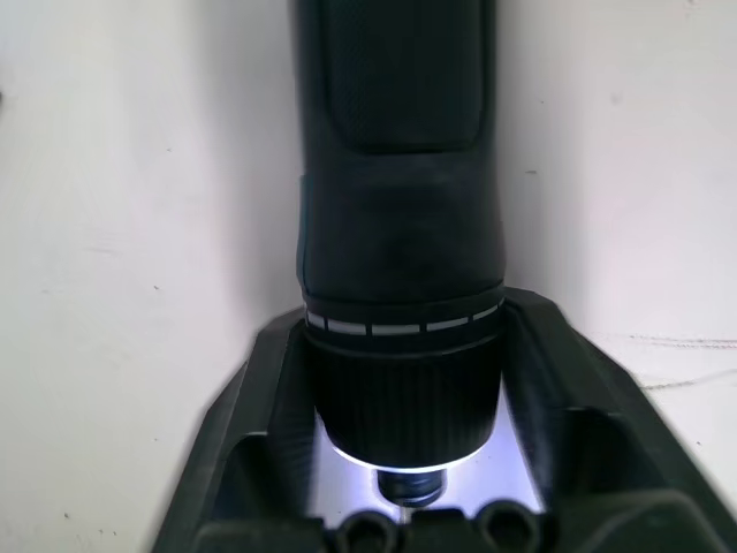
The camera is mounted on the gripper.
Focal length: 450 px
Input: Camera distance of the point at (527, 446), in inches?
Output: about 3.0 in
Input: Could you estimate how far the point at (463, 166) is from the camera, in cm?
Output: about 6.9 cm
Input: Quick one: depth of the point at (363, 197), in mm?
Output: about 69 mm
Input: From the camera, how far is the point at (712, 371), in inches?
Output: about 4.1 in
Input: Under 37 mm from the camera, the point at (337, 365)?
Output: no
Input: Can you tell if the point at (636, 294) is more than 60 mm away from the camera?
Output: yes
